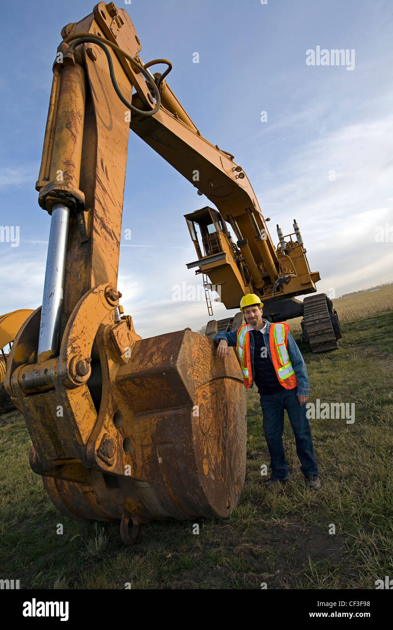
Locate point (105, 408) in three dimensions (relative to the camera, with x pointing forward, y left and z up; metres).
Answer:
(2.26, 0.57, -0.59)

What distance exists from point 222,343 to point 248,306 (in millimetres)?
656

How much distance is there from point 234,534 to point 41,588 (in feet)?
4.77

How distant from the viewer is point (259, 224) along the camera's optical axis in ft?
30.7

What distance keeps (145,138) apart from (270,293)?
628 centimetres

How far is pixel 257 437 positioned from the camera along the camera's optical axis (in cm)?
482

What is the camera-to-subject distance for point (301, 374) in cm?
350

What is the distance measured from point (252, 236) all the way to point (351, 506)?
300 inches

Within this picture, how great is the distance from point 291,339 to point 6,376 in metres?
2.55

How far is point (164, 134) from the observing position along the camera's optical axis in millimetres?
5035

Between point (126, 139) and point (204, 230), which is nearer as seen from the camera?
point (126, 139)

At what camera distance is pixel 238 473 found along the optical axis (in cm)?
333

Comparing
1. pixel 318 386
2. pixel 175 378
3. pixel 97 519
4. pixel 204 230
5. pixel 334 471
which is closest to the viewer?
pixel 175 378

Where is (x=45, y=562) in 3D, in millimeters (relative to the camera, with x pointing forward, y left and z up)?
(2963, 1243, -2037)

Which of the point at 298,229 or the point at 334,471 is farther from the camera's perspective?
the point at 298,229

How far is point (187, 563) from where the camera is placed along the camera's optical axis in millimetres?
2521

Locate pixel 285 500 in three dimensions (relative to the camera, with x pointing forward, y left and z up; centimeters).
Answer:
(310, -77, -159)

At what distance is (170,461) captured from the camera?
242 cm

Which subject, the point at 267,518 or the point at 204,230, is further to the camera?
the point at 204,230

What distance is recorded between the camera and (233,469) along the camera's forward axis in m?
3.16

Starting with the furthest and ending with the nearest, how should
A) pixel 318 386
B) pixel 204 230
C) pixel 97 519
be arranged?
pixel 204 230
pixel 318 386
pixel 97 519

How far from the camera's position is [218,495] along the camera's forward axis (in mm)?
2650

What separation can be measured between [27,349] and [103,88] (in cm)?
226
